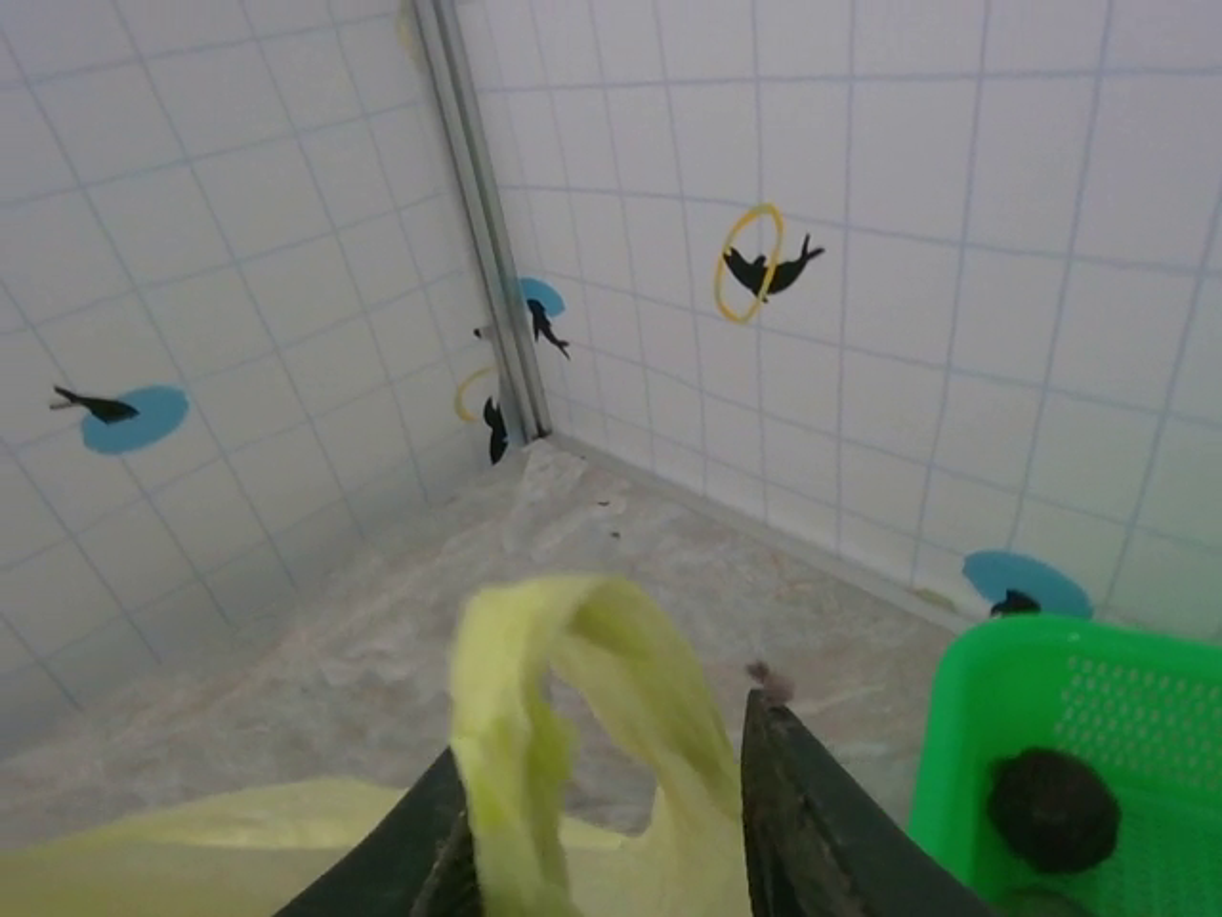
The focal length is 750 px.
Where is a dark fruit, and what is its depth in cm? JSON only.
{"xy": [1041, 807], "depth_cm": 38.0}
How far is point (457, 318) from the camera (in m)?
0.823
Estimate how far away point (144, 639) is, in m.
0.693
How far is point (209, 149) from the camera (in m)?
0.608
